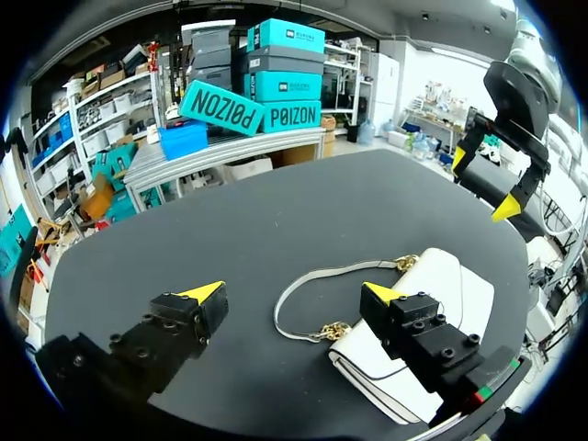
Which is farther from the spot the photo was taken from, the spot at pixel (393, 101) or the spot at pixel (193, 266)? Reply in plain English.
From the camera's viewpoint, the farther of the spot at pixel (393, 101) and the spot at pixel (193, 266) is the spot at pixel (393, 101).
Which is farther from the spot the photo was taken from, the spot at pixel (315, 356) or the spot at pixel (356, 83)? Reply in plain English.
From the camera's viewpoint, the farther of the spot at pixel (315, 356) and the spot at pixel (356, 83) is the spot at pixel (356, 83).
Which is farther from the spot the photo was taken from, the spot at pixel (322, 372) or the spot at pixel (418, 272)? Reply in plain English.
From the camera's viewpoint, the farther of the spot at pixel (322, 372) and the spot at pixel (418, 272) is the spot at pixel (418, 272).
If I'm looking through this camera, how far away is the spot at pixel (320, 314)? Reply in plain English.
The camera is separated from the spot at pixel (320, 314) by 20.4 centimetres.
